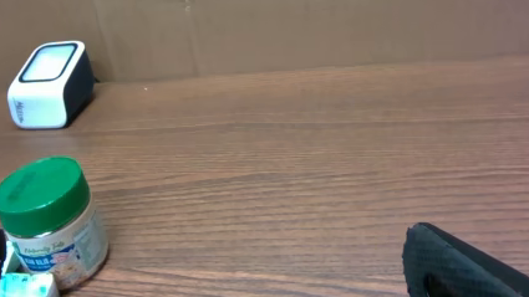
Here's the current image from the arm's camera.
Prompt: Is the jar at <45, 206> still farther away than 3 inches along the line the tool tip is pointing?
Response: Yes.

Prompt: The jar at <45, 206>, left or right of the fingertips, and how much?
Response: Left: 11.6 centimetres.

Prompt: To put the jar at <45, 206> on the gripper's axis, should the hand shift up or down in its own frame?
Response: Down.

